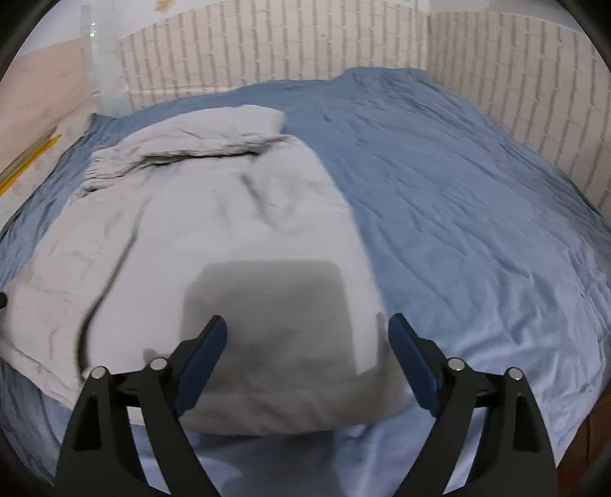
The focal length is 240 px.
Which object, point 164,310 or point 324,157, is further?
point 324,157

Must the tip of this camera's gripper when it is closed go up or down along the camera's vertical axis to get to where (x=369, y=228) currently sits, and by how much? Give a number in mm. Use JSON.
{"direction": "up", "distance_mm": 73}

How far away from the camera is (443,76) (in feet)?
3.067

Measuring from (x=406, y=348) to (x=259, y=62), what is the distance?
5.109 feet

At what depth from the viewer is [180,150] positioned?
1.138 feet

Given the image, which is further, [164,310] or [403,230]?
[403,230]

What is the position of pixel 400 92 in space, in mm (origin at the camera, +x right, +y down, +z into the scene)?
(449, -775, 863)

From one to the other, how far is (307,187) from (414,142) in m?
0.435

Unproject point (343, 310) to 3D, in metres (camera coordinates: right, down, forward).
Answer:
(0.025, 0.035, 0.151)

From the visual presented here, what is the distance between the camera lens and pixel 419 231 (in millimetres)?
293

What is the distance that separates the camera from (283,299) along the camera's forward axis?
162 mm

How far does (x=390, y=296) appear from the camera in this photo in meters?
0.233

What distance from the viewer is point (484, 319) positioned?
19.6 cm

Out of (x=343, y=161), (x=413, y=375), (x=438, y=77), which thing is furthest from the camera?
(x=438, y=77)

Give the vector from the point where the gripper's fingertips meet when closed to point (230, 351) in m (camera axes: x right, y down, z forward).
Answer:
(-0.049, 0.024, 0.009)

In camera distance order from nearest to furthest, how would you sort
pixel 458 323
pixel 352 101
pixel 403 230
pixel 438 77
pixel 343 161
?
pixel 458 323 < pixel 403 230 < pixel 343 161 < pixel 352 101 < pixel 438 77

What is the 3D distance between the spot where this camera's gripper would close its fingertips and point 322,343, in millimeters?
21

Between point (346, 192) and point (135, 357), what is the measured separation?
0.343 meters

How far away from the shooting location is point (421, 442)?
0.131 m

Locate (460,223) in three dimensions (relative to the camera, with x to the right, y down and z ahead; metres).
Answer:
(0.234, -0.050, 0.300)

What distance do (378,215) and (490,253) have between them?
0.175m

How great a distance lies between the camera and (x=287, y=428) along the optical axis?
11.1 centimetres

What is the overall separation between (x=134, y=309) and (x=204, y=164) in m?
0.273

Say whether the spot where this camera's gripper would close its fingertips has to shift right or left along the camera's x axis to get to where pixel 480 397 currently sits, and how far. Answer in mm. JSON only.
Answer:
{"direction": "right", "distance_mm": 58}

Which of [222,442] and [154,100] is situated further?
[154,100]

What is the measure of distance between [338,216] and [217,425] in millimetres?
191

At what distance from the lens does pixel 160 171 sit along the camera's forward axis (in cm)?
35.0
